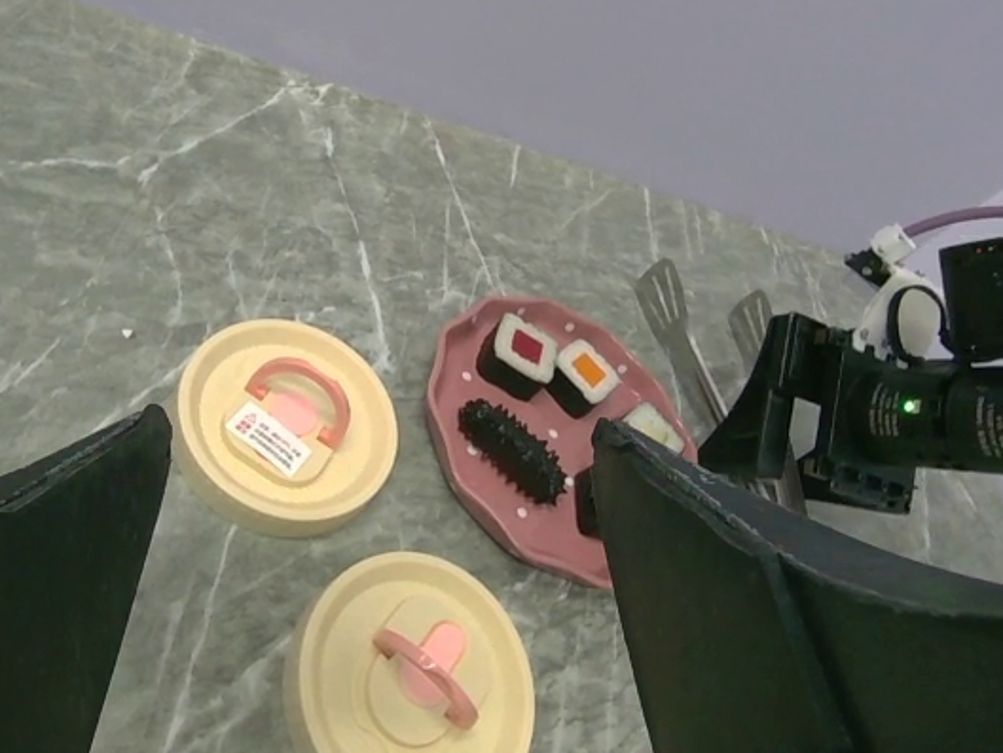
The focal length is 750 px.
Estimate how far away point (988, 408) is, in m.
0.368
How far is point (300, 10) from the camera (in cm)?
54.5
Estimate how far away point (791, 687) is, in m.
0.072
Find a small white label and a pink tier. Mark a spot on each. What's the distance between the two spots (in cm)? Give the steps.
Small white label: at (251, 423), depth ≈ 35.9 cm
Pink tier: at (547, 537), depth ≈ 41.1 cm
Offset across the image ≈ 16.8 cm
Depth offset = 41.1 - 35.9 = 5.2 cm
Total distance = √(offset across the image² + depth offset²) = √(16.8² + 5.2²) = 17.6 cm
